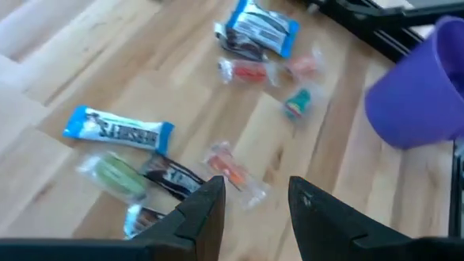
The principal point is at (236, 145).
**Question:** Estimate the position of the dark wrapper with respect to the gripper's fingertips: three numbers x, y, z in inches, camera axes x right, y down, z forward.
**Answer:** (-2.8, 0.4, 5.3)

